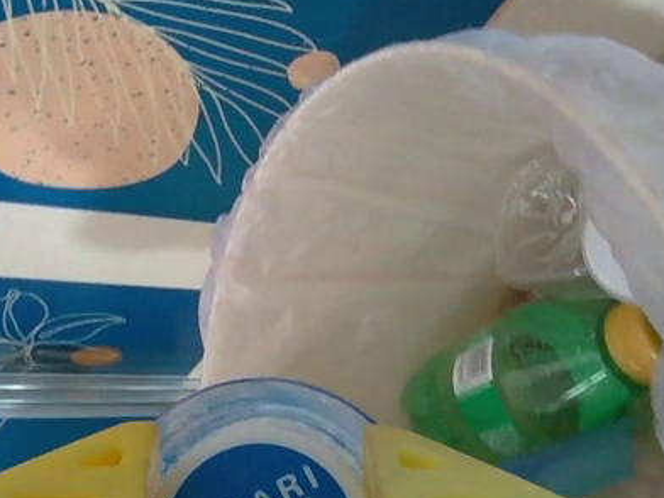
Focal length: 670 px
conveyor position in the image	Can't see any conveyor
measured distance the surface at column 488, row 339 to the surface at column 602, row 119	16.9 centimeters
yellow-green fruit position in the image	Not visible
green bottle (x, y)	column 529, row 368
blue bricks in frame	No
